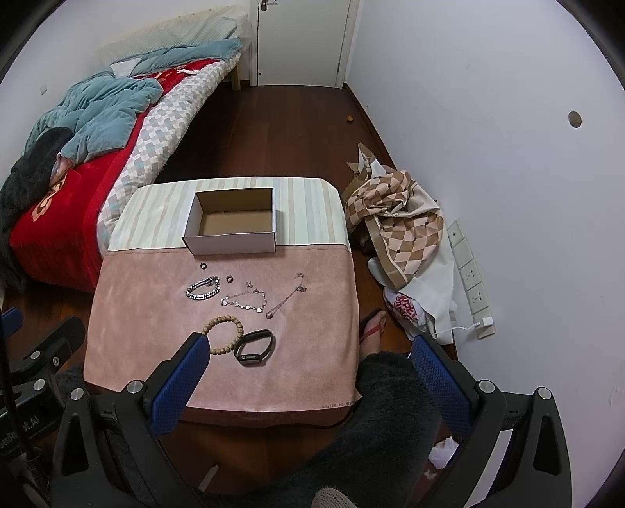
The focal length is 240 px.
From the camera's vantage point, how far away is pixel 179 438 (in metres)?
0.600

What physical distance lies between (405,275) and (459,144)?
0.553m

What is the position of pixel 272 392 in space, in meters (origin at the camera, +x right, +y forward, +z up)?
(-0.065, 0.362, -0.215)

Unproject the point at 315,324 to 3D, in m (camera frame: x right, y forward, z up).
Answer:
(0.008, 0.430, -0.108)

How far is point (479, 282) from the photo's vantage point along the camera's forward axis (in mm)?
675

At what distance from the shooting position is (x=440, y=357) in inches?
3.30

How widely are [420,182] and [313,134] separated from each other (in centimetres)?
84.2

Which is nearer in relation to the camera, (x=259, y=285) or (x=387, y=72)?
(x=259, y=285)

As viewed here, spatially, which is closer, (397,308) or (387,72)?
(397,308)

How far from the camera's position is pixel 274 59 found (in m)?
1.654

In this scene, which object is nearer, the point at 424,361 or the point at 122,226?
the point at 424,361

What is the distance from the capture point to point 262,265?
1.555ft

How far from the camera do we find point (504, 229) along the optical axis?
55.9 centimetres

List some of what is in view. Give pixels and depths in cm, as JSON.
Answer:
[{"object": "floor", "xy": [273, 129], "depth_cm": 146.4}]

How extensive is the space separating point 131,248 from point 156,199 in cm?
15.6

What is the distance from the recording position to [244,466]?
58.8 cm

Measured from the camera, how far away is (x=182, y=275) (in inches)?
17.48

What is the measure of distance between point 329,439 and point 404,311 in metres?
0.520
